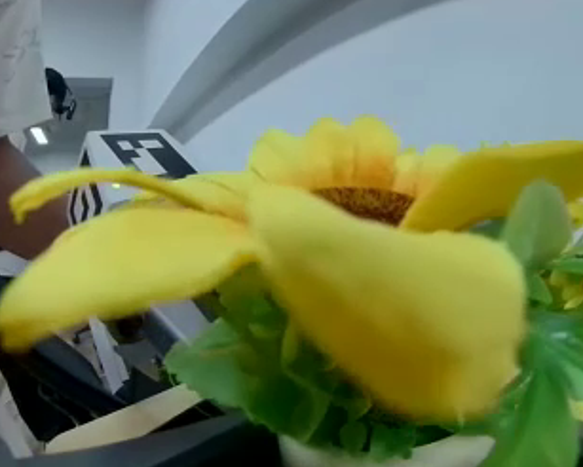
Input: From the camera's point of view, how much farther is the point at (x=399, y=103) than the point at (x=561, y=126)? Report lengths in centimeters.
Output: 23.7
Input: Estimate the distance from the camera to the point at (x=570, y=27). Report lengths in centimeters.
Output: 25.5
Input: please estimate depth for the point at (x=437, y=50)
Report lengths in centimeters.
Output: 44.8
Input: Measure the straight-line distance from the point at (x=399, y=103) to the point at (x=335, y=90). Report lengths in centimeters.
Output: 19.8
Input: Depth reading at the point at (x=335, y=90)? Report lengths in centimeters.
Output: 67.2
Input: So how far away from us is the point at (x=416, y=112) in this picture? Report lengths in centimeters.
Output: 49.8
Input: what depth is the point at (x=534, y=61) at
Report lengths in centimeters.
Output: 31.1
